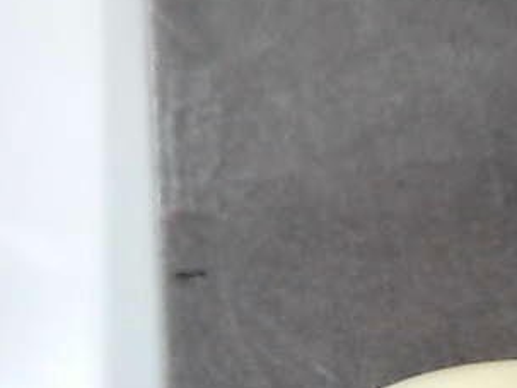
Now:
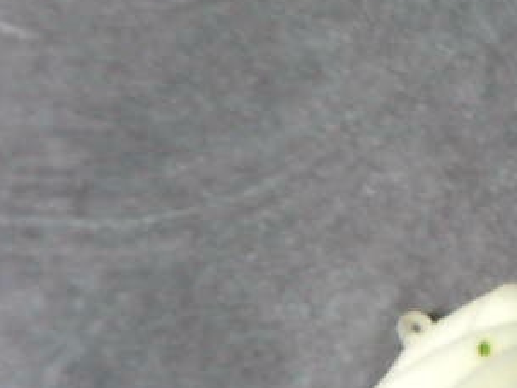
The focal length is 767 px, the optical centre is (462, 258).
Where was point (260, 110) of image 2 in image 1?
out of view
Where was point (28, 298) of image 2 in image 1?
out of view
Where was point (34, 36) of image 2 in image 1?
[337, 381]
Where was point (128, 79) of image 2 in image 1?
out of view
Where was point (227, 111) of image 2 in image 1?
out of view
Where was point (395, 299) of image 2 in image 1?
out of view
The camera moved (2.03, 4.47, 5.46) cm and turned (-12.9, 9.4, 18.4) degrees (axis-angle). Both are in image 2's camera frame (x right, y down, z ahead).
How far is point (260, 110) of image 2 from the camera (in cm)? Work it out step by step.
Match in image 1: out of view, so can't triangulate
Depth ≈ 15.1 cm
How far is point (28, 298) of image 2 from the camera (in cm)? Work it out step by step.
Match in image 1: out of view, so can't triangulate
Depth ≈ 14.2 cm
